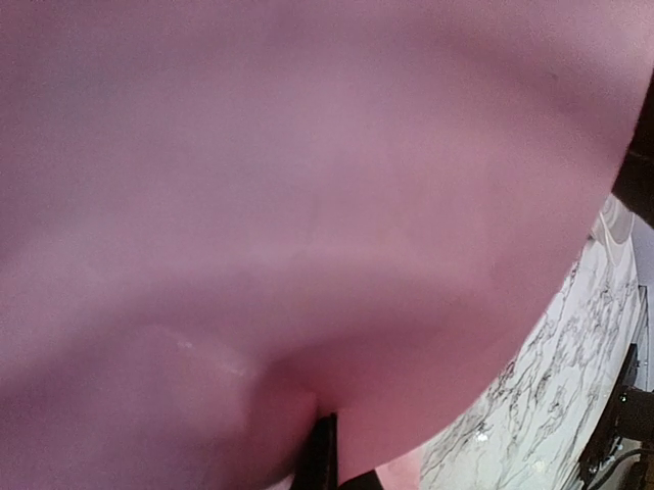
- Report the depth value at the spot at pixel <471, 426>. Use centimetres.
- About 16.3 centimetres.
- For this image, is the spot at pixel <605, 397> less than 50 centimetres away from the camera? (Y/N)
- Y.
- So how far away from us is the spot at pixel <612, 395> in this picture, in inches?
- About 11.6 inches.
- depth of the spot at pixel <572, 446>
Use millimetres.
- About 237 millimetres.
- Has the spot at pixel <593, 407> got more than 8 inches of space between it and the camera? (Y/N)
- Y.
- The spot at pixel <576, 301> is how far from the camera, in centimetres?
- About 23.0 centimetres.
